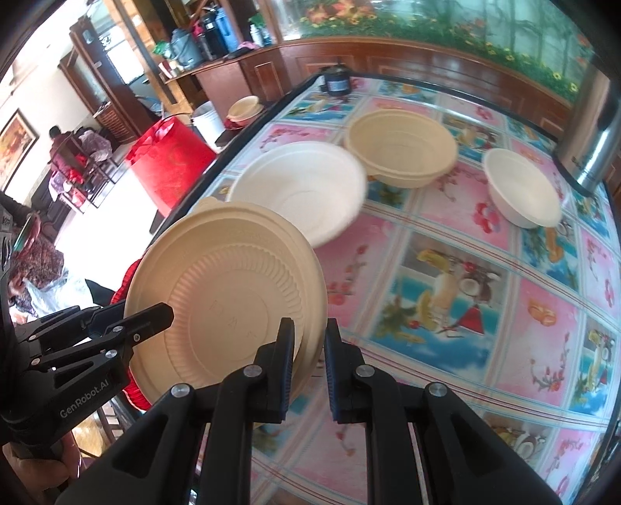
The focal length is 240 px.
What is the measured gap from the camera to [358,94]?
0.398 meters

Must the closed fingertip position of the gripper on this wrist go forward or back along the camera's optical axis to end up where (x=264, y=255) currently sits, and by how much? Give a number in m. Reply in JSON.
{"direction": "forward", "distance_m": 0.028}

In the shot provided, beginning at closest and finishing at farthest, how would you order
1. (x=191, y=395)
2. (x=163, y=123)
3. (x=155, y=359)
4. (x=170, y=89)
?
(x=191, y=395) < (x=155, y=359) < (x=163, y=123) < (x=170, y=89)

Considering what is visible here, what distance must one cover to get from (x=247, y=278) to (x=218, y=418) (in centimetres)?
11.2

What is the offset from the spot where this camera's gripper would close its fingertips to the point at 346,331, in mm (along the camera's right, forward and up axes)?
(35, 84, -27)

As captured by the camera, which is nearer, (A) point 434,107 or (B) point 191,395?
(B) point 191,395

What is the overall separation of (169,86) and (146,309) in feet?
7.093

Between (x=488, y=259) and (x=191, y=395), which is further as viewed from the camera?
(x=488, y=259)

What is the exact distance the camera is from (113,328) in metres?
0.103

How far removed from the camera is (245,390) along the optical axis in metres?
0.067

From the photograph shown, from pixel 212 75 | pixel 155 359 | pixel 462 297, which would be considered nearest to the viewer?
pixel 155 359

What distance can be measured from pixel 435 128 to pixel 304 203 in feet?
0.689

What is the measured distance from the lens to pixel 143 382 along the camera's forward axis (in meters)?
0.116

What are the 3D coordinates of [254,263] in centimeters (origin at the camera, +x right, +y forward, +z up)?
(-3.7, 15.9, 0.0)

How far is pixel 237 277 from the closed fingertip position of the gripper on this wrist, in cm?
6.5

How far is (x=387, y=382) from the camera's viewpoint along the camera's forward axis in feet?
0.228

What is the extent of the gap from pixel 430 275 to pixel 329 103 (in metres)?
0.383

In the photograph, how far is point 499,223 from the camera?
22.1cm

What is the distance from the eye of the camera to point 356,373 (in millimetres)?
75

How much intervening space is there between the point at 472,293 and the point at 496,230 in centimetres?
9.3

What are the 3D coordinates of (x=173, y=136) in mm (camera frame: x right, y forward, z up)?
(-348, 484, 326)

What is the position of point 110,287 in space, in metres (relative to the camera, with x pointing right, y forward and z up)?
(-1.472, 1.328, -0.182)

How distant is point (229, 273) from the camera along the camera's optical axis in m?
0.162

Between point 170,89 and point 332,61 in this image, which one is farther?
point 170,89

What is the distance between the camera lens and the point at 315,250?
25.7 centimetres

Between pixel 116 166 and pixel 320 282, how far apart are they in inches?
146.41

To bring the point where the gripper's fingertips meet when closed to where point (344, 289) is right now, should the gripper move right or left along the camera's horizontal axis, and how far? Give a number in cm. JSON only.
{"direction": "right", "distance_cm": 3.4}
